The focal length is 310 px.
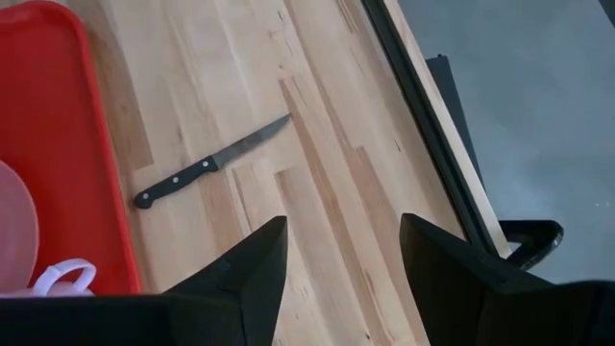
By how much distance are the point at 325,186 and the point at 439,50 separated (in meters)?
1.172

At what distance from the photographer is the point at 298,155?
380 millimetres

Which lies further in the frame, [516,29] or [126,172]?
[516,29]

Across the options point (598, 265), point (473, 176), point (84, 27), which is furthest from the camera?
point (598, 265)

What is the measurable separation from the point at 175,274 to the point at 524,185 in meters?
1.277

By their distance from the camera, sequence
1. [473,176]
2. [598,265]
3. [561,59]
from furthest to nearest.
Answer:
[561,59]
[598,265]
[473,176]

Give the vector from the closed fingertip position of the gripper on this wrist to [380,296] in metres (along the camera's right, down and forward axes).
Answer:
(0.065, 0.119, 0.240)

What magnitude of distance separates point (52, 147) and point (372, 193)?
1.310ft

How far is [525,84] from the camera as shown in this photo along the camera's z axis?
1.263m

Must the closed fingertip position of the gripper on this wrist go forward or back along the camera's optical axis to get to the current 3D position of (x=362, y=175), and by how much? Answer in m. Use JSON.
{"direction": "forward", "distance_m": 0.264}

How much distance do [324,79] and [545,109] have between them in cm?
126.1

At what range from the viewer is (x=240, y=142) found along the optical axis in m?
0.381

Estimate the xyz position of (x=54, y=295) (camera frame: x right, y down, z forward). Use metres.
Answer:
(-0.260, 0.122, 0.309)

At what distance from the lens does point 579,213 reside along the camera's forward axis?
117.1 cm

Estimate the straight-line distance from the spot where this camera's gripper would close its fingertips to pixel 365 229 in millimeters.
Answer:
262

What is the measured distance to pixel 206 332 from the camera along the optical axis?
45mm

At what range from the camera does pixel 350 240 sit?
361mm

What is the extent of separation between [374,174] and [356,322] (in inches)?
6.64

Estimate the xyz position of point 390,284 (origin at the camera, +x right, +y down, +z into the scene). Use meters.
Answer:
(0.088, 0.125, 0.351)

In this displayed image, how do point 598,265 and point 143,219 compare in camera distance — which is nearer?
point 143,219

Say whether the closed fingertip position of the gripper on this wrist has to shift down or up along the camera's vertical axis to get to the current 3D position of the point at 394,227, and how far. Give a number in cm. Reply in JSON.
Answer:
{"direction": "down", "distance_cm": 4.3}

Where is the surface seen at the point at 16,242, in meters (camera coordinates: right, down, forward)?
(-0.344, 0.079, 0.359)

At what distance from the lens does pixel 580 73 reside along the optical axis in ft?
4.174

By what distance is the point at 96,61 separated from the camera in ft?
1.334

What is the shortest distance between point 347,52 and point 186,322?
40.6 cm

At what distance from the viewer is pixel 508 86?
1.260 meters

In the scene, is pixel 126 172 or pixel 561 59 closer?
pixel 126 172
